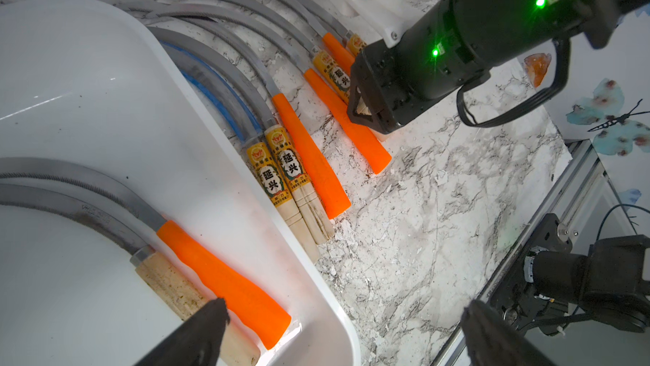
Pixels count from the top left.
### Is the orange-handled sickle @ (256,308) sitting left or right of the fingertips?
Easy: left.

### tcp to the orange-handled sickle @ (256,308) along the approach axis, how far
It's 8.9 cm.

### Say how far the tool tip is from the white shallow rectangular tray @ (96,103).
About 27.7 cm straight-line.

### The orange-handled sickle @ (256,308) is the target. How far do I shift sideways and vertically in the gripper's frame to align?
The in-plane displacement from the gripper axis to the orange-handled sickle @ (256,308) amounts to 7.9 cm to the left and 12.5 cm down.

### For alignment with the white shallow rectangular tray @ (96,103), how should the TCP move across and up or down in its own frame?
Go 22.2 cm to the left and 4.1 cm up.

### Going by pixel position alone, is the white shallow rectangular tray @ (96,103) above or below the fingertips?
The white shallow rectangular tray @ (96,103) appears above the fingertips in the photo.

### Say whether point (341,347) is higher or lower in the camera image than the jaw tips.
In the camera image, point (341,347) appears lower than the jaw tips.

